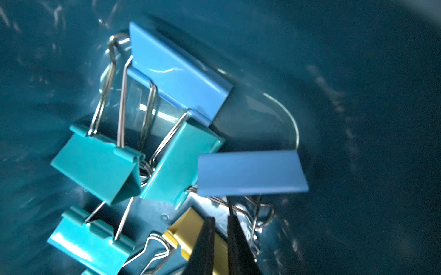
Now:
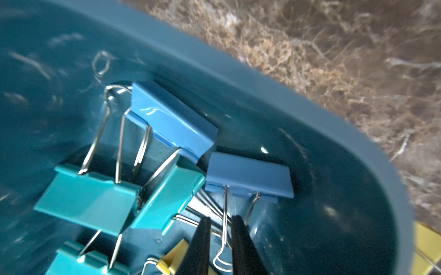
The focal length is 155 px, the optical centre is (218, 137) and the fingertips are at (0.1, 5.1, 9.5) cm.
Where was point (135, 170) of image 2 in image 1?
[143, 135]
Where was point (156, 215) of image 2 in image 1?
[166, 185]
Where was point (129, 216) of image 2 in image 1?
[127, 184]
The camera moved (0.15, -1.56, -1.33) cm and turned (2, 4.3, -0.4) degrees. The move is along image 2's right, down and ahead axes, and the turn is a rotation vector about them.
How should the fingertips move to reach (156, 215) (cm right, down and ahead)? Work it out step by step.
Match in image 1: (166, 185)
Lens distortion: small, but non-square pixels can throw off triangulation
Estimated depth ≈ 9.9 cm
Right of the camera ≈ -4.0 cm
Down from the camera ≈ 4.6 cm
From the fingertips = (right, down, depth) - fingertips = (-4.0, 4.6, 9.9) - (0.1, 5.1, 9.5) = (-4.1, -0.5, 0.4) cm
Is that point where the fingertips would close? maybe
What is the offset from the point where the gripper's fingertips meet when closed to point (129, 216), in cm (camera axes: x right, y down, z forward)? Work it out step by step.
Match in image 1: (127, 184)
Lens distortion: small, but non-square pixels can throw off triangulation
Estimated depth ≈ 10.2 cm
Right of the camera ≈ -5.9 cm
Down from the camera ≈ 4.9 cm
From the fingertips = (right, down, depth) - fingertips = (-5.9, 4.9, 10.2) - (0.1, 5.1, 9.5) = (-6.0, -0.2, 0.7) cm
Is that point where the fingertips would close? no
